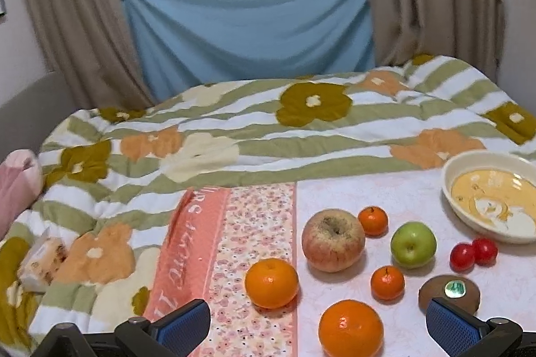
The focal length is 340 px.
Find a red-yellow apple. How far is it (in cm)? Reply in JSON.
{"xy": [332, 238], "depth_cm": 35.8}
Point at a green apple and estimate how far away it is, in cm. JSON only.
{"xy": [412, 242], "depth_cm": 36.2}
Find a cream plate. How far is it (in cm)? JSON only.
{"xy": [505, 196], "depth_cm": 45.3}
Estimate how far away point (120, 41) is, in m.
1.17
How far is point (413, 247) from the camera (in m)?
0.36
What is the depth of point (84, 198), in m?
0.82
